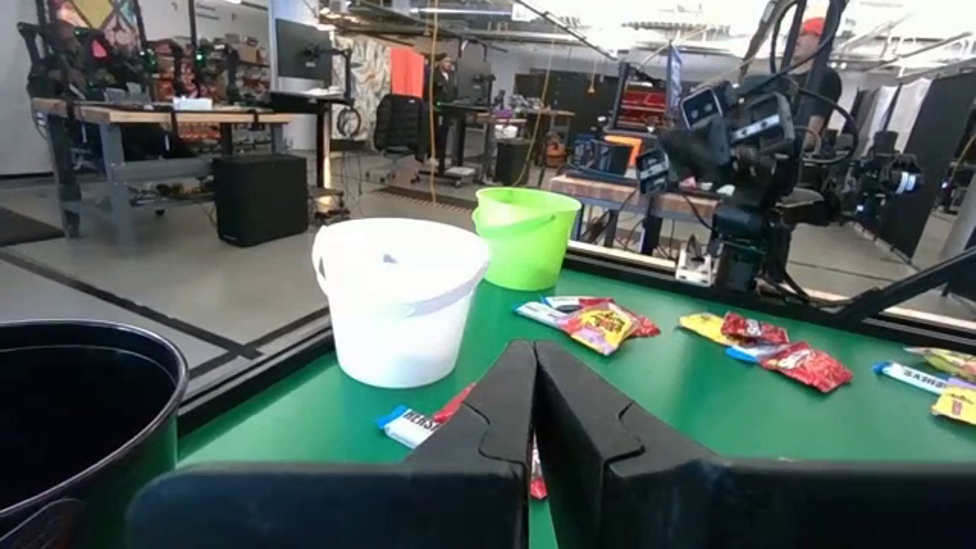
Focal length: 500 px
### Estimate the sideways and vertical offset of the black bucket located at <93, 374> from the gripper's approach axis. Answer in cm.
It's 21 centimeters to the left and 7 centimeters down.

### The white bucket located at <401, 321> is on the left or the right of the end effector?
Should be left.

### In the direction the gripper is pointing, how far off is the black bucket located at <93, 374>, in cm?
12 centimeters along the approach axis.

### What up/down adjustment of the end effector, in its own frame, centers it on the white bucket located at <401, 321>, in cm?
Move the gripper 11 centimeters down.

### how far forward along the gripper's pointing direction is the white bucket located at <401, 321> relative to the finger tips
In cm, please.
Roughly 26 centimeters.

